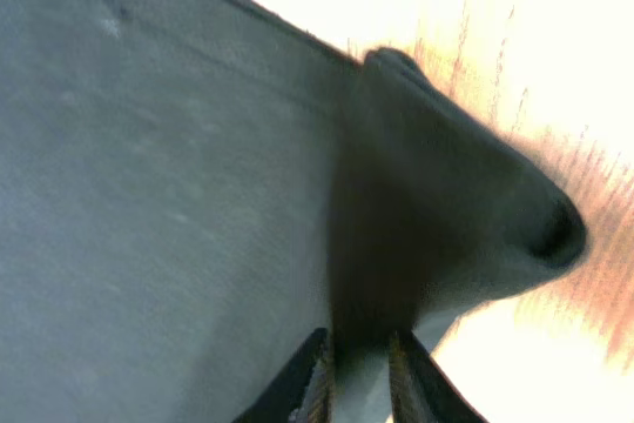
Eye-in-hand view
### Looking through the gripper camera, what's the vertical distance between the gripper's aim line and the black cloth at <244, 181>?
up: 2.4 cm

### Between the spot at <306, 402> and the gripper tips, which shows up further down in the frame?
the spot at <306, 402>

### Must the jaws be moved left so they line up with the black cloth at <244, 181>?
yes

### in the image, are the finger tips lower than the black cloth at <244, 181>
yes

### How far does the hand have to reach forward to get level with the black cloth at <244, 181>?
5.5 cm

